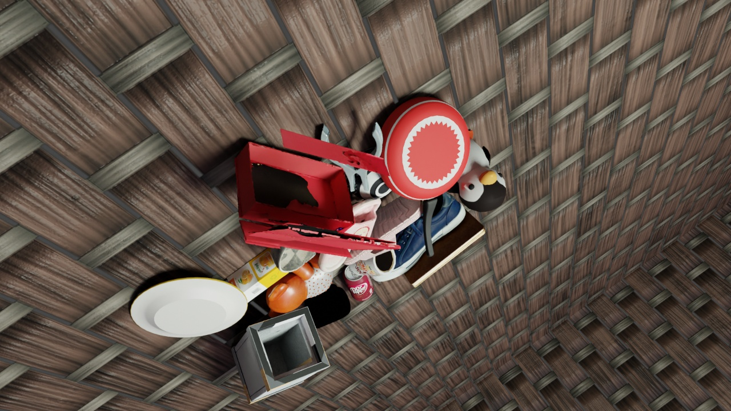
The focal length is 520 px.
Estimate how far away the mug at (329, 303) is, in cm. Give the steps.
Endpoints: (311, 316), (347, 295)
Physical span ≈ 10.7 cm
Span in pixels = √((347 - 311)² + (316 - 295)²) = 42 px
Distance = focal length · physical span / span in pixels = 520 · 10.7 / 42 = 132.5 cm
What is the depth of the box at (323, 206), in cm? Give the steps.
Endpoints: (240, 226), (398, 245)
Physical span ≈ 26.4 cm
Span in pixels = √((398 - 240)² + (245 - 226)²) = 159 px
Distance = focal length · physical span / span in pixels = 520 · 26.4 / 159 = 86.3 cm
